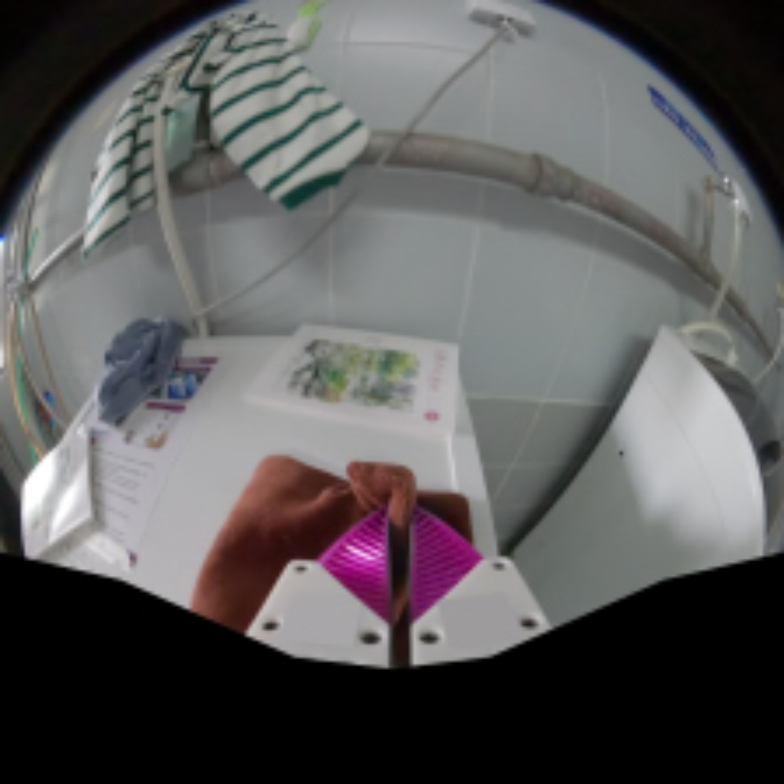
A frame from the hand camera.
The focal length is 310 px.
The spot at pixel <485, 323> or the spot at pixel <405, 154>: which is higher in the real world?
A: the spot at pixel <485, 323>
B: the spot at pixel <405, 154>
B
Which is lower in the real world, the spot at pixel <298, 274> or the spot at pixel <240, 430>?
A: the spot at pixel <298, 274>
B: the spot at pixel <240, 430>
B
